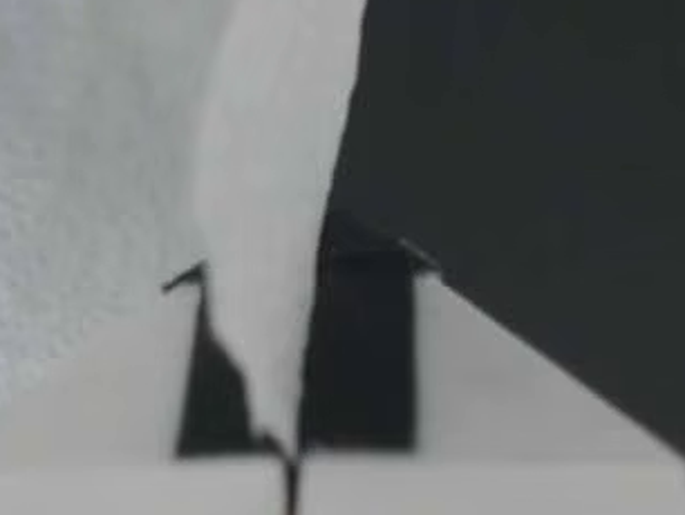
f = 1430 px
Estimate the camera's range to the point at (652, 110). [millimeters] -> 292 mm
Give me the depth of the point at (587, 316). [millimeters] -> 277 mm
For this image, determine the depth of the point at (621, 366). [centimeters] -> 27.7 cm
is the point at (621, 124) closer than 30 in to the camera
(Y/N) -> Y
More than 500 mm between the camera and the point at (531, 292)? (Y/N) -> N
